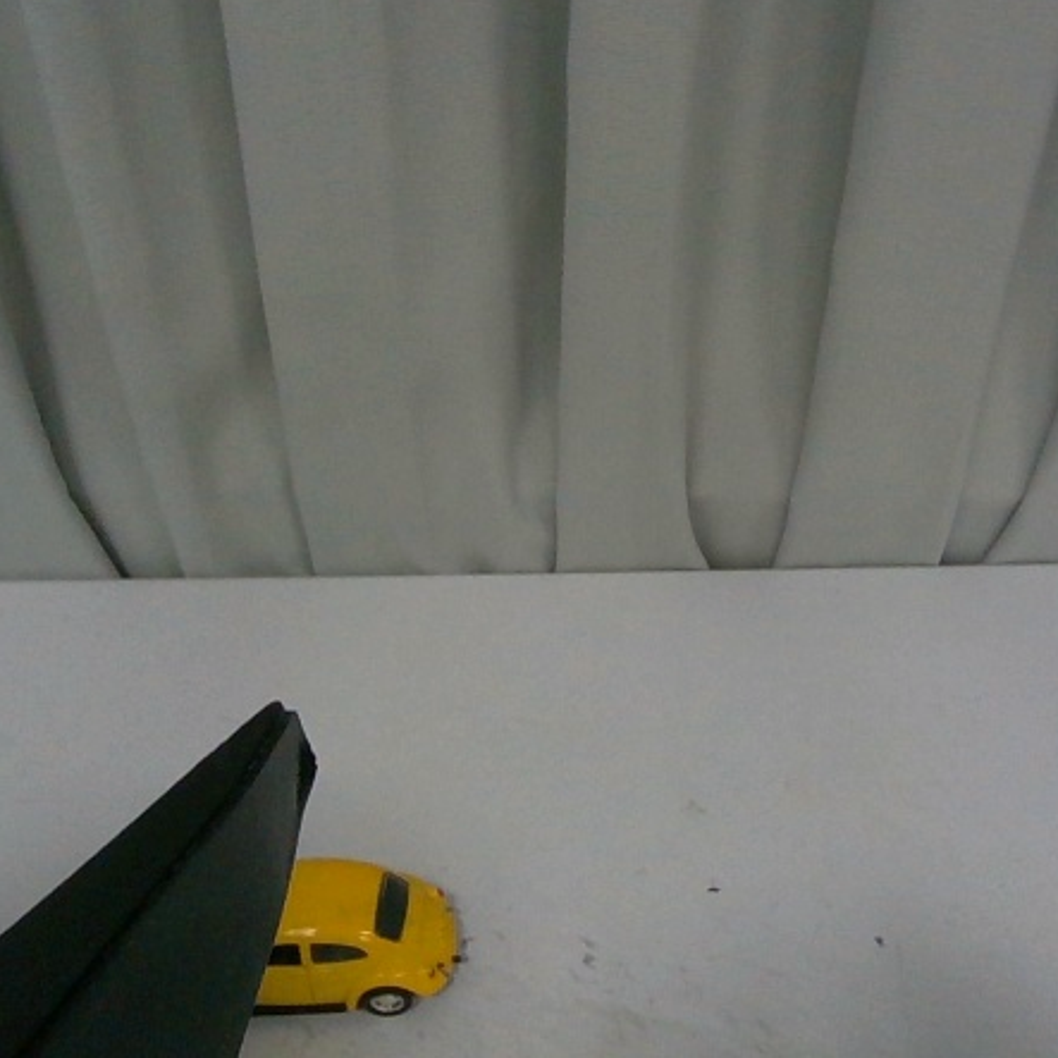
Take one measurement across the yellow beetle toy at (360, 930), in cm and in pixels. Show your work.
True size ≈ 4.9 cm
Endpoints: (358, 1007), (363, 862)
Size in pixels = sqrt((363 - 358)^2 + (1007 - 862)^2) = 145 px
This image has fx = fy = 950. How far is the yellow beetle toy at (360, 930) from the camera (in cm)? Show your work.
Depth = focal length * true size / size in pixels = 950 * 4.9 / 145 = 32.1 cm
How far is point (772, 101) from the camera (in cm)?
41.3
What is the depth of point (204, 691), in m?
0.489
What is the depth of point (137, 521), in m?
0.557
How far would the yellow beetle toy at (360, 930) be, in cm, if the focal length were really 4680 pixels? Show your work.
Depth = focal length * true size / size in pixels = 4680 * 4.9 / 145 = 158.2 cm
